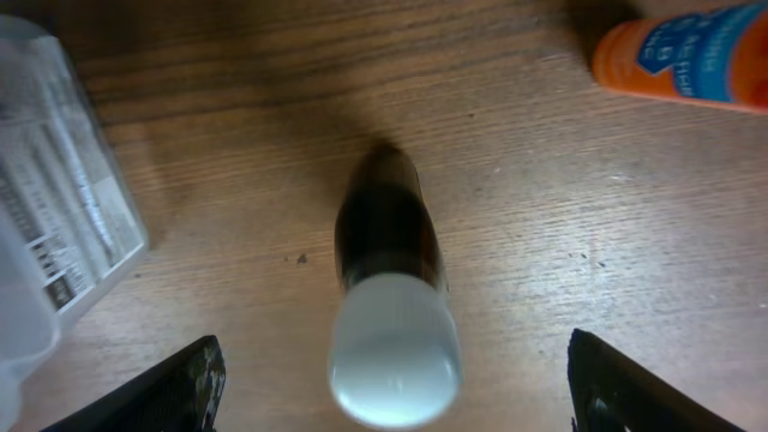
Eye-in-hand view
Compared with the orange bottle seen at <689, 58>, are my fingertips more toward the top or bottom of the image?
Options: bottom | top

bottom

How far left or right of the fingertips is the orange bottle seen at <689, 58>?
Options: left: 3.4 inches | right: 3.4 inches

right: 3.4 inches

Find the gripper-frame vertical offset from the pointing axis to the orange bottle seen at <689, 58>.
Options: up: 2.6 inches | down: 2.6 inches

up: 2.6 inches

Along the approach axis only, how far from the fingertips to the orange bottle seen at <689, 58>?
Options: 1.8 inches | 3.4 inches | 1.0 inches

1.8 inches

